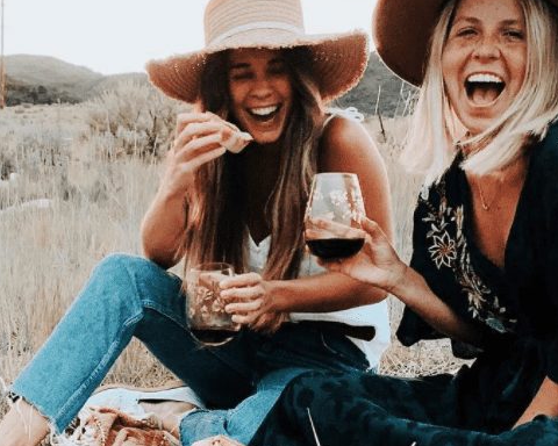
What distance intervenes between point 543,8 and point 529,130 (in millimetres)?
360

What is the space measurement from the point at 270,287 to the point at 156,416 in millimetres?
635

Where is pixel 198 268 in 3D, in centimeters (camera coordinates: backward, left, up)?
(-232, 22, -12)

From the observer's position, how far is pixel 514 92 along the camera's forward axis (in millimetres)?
2229

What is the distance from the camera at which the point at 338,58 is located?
2912 millimetres

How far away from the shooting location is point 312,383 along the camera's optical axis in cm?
228

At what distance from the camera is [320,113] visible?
2.89m

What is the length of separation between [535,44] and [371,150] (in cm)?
73

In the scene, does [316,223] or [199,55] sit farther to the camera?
[199,55]

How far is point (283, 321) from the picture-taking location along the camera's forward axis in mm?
2826

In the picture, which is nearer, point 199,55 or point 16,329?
point 199,55

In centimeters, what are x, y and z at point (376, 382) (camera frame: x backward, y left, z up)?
(-242, -27, -44)

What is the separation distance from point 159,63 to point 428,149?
0.95 m

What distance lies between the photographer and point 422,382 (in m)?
2.53

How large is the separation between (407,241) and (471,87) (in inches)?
124

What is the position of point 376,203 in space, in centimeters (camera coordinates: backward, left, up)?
(-279, -30, 6)

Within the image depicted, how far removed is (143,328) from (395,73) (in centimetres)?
111

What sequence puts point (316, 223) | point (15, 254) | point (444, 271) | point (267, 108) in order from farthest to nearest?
1. point (15, 254)
2. point (267, 108)
3. point (444, 271)
4. point (316, 223)

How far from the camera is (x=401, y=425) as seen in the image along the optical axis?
2.06 metres

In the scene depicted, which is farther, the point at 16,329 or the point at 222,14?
the point at 16,329

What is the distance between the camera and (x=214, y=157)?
2.68m

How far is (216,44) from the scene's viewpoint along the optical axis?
8.75 ft

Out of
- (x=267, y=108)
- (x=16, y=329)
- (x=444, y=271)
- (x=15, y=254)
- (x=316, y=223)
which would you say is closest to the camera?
(x=316, y=223)
